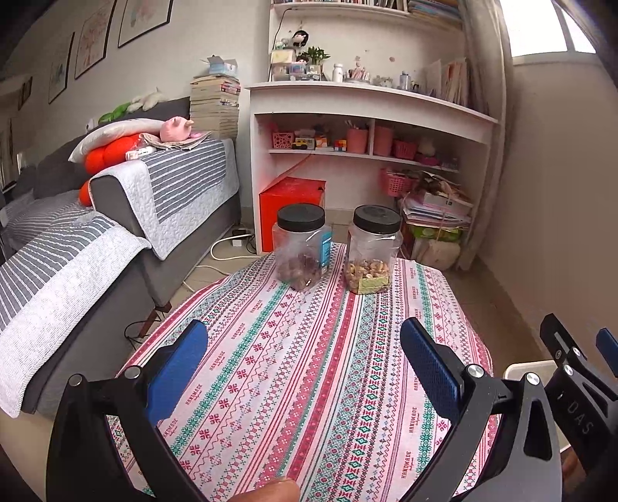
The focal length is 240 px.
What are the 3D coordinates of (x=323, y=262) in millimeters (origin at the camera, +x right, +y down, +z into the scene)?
(40, 15, 501)

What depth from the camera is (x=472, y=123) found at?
0.65m

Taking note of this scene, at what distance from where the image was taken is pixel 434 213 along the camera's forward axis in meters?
0.90

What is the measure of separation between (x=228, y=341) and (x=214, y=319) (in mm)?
66

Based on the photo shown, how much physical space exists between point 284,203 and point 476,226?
87.3 centimetres

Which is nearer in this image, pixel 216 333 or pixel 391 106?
pixel 216 333

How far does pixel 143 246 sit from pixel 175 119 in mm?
502

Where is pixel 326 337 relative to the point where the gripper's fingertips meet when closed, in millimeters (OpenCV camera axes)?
(39, 109, 268)

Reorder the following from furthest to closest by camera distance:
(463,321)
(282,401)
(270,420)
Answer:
(463,321)
(282,401)
(270,420)

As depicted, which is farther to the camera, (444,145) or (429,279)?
(444,145)

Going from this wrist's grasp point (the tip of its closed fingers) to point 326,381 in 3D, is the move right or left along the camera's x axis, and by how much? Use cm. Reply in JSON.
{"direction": "right", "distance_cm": 3.4}

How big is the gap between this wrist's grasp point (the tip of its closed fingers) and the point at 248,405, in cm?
24.4

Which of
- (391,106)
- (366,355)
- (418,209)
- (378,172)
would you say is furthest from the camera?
(378,172)

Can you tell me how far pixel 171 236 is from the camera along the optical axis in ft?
2.40

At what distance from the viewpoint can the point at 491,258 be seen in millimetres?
855

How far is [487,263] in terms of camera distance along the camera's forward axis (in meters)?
0.88

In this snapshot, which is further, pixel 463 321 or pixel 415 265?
pixel 415 265

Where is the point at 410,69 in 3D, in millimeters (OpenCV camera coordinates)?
(573, -1004, 886)

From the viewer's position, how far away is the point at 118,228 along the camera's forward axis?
0.50m

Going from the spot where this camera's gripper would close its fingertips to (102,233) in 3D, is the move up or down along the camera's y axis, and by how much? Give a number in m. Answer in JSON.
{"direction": "up", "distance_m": 0.094}

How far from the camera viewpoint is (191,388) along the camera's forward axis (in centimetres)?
29.2

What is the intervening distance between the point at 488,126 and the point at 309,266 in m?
0.93

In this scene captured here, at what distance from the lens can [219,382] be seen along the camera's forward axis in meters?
0.31

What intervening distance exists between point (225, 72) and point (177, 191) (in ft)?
2.23

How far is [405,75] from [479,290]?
1.08 metres

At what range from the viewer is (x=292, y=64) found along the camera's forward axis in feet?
2.77

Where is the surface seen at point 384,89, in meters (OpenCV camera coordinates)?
(0.274, -0.562, 0.624)
